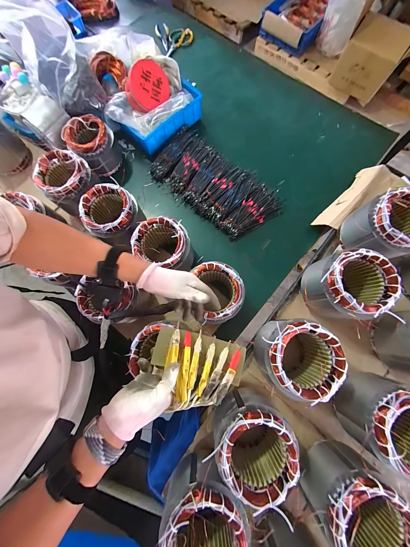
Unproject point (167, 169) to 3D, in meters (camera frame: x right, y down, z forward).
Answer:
(-0.133, -0.369, 0.743)

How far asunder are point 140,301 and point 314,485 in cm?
57.3

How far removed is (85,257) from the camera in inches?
14.53

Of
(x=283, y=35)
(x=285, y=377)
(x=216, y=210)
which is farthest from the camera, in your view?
(x=283, y=35)

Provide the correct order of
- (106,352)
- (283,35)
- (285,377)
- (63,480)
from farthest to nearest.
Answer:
(283,35) > (106,352) > (285,377) > (63,480)

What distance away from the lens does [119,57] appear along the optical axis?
0.768 m

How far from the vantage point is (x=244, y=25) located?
1820mm

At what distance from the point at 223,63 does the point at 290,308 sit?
1.023 m

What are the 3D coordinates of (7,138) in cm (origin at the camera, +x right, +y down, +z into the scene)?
(-69.6, -47.8, 74.0)

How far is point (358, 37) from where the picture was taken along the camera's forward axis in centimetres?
145.0

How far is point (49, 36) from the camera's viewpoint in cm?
64.5

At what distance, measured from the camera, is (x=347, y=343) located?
0.560m

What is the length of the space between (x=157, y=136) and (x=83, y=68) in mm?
292

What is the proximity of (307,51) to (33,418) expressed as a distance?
2746 millimetres

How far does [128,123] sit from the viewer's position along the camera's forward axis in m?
0.712

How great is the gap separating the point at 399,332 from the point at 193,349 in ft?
1.553

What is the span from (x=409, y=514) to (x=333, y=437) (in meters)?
0.150

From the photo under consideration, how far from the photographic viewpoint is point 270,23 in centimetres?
167.1

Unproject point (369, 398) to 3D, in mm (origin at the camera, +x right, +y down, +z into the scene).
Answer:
(335, 255, 426)

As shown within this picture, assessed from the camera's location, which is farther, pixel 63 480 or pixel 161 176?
pixel 161 176

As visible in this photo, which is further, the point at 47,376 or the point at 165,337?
the point at 165,337

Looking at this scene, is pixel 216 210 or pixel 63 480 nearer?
pixel 63 480

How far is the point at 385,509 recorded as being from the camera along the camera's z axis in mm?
407
